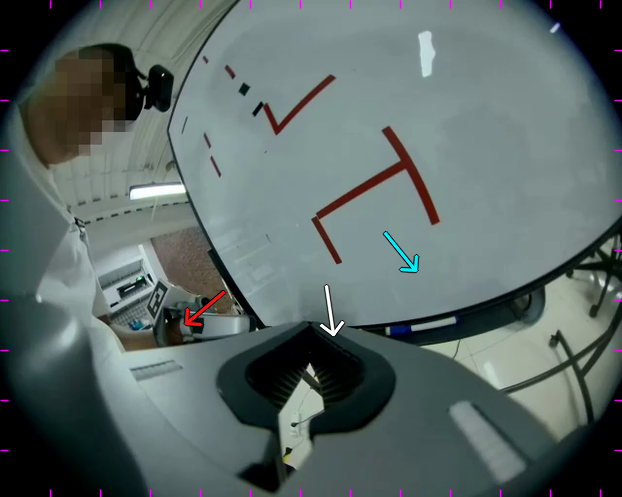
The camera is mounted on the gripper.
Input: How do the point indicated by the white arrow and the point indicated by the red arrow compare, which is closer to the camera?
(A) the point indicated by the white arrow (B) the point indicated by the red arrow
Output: A
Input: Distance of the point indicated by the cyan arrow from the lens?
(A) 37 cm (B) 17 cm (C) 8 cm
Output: B
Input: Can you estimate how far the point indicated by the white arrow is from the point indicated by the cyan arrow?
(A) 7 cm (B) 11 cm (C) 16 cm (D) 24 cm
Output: C
